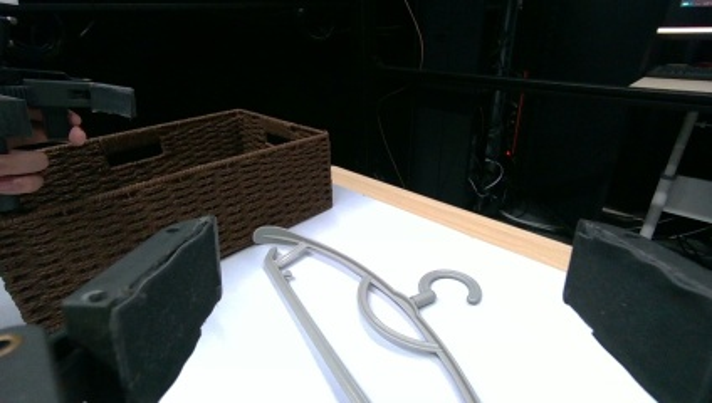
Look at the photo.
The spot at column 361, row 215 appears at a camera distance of 0.55 meters.
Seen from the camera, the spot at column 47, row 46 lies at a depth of 0.89 meters.
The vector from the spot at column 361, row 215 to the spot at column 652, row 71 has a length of 1.50 meters.
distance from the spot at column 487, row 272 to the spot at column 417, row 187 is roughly 1.33 meters
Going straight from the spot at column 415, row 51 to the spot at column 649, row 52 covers 0.83 meters.
